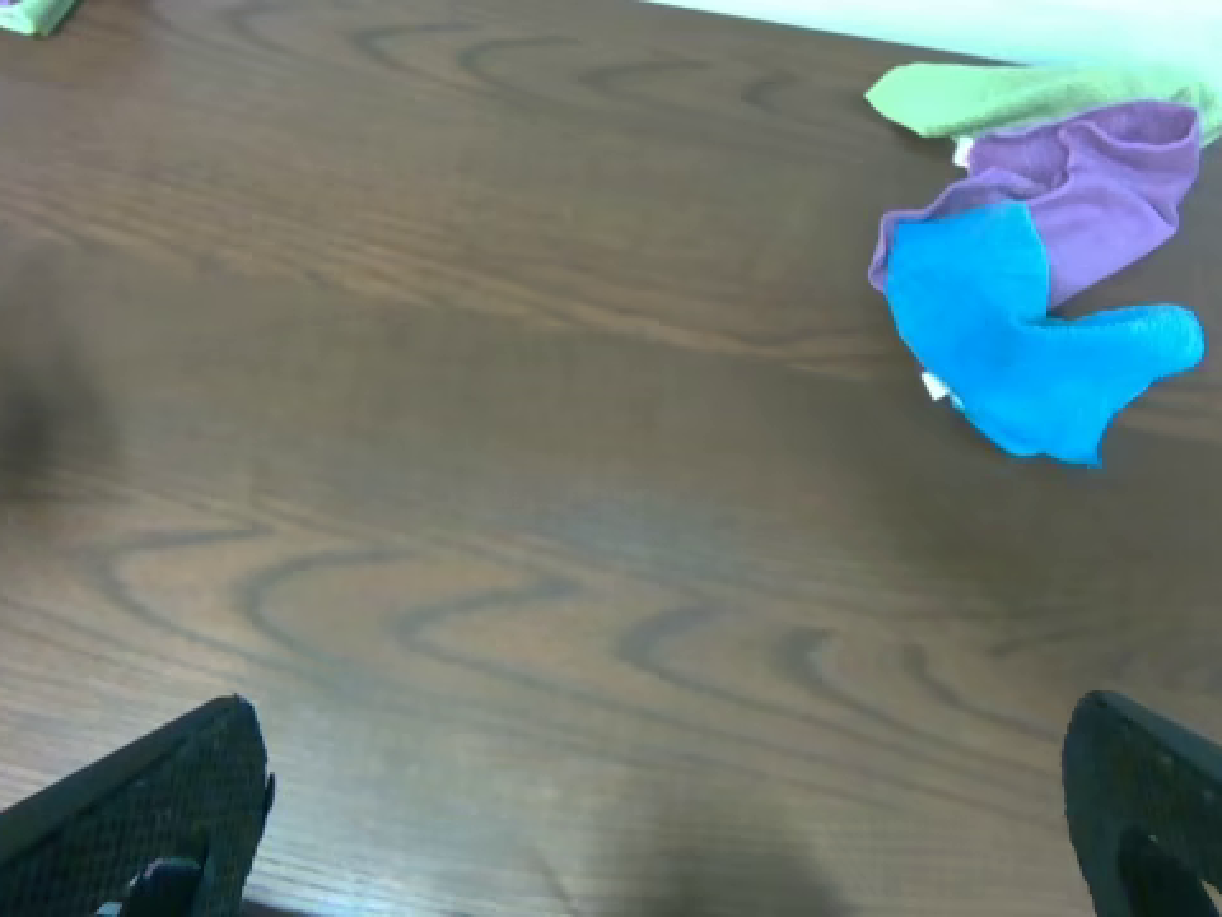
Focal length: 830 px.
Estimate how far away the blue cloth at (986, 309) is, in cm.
55.4
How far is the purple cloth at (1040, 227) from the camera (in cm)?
63.7
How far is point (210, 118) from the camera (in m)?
0.65
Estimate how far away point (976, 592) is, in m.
0.53
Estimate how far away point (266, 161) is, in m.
0.63
